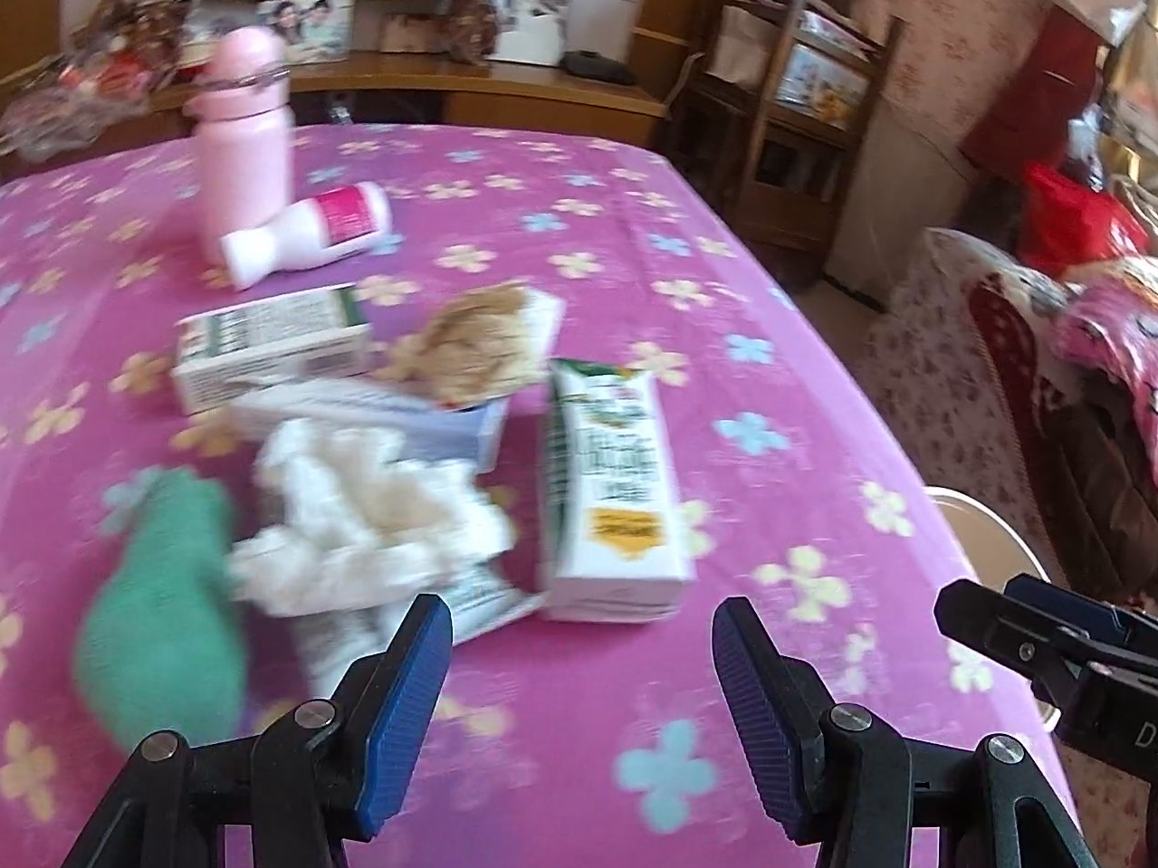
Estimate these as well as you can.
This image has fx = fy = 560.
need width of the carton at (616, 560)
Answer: 52 mm
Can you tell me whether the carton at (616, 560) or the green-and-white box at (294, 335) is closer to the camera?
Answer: the carton
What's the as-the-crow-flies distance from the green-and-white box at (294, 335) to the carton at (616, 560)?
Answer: 190 mm
